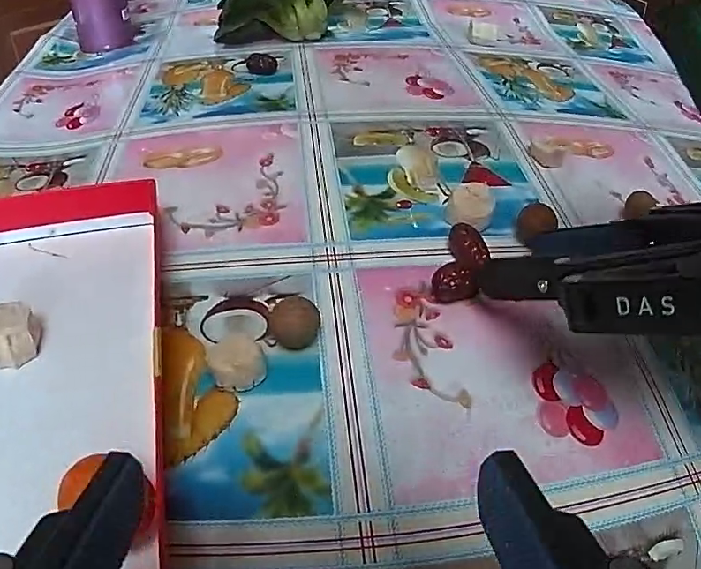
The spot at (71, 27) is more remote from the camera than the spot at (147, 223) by 25.5 cm.
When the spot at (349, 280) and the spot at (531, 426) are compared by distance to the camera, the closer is the spot at (531, 426).
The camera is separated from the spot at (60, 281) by 25.3 cm.
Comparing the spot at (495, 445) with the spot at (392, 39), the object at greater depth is the spot at (392, 39).
